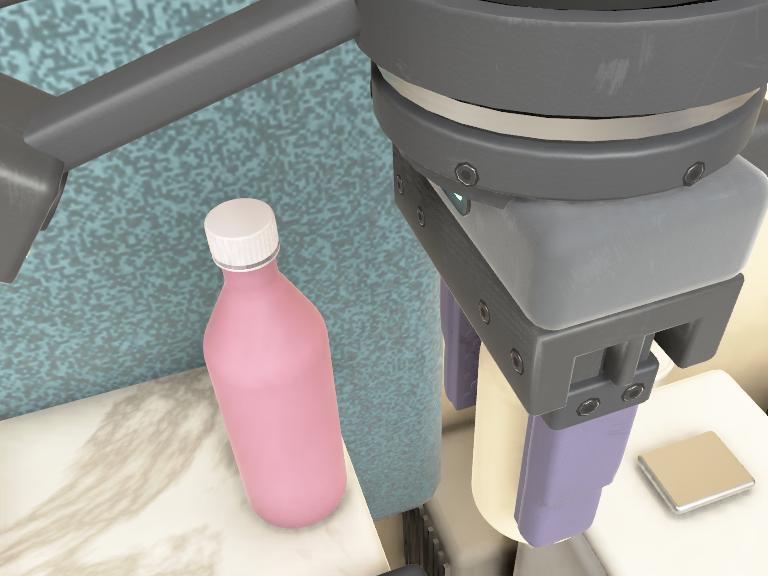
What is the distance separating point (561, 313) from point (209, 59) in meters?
0.06

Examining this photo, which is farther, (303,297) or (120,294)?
(120,294)

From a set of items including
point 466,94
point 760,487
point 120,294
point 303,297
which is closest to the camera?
point 466,94

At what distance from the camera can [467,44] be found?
8.9cm

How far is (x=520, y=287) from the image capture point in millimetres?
110

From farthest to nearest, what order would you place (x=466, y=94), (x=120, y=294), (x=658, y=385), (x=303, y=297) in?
(x=658, y=385)
(x=120, y=294)
(x=303, y=297)
(x=466, y=94)

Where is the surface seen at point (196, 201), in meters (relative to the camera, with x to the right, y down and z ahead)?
(-0.121, -0.056, 0.465)

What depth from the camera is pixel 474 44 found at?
0.09 m

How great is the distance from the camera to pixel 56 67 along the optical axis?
15.18 inches

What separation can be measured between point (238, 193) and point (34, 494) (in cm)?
24.3

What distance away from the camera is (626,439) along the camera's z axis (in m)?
0.15

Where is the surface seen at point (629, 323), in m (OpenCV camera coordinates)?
(0.039, 0.006, 0.115)

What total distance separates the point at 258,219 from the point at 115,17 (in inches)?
5.91

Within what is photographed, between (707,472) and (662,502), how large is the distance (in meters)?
0.05

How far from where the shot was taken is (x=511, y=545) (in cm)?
90.3

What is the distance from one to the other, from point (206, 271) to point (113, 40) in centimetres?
16.9

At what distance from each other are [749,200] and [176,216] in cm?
40.9

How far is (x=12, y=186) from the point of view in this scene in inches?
3.99

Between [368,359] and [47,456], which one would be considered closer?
[47,456]

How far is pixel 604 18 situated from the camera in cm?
8.2

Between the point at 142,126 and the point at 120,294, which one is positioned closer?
the point at 142,126

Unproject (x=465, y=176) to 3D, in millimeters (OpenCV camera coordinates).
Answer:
(12, -16, 105)

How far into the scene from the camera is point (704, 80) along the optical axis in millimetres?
87
